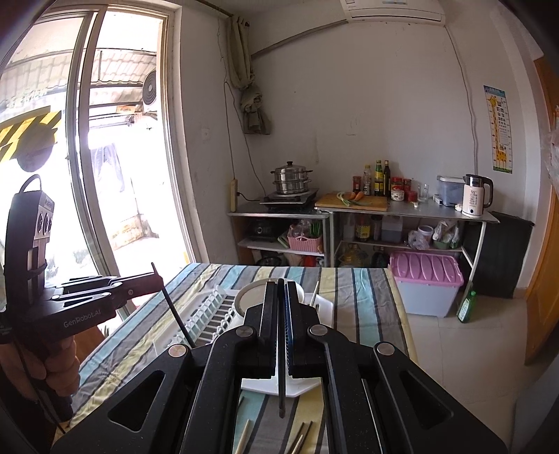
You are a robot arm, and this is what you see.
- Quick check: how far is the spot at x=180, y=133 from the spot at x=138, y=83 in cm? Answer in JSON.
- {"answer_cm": 205}
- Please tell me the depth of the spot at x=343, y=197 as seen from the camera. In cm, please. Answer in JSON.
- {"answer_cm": 134}
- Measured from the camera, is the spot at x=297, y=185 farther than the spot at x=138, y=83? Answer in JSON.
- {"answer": false}
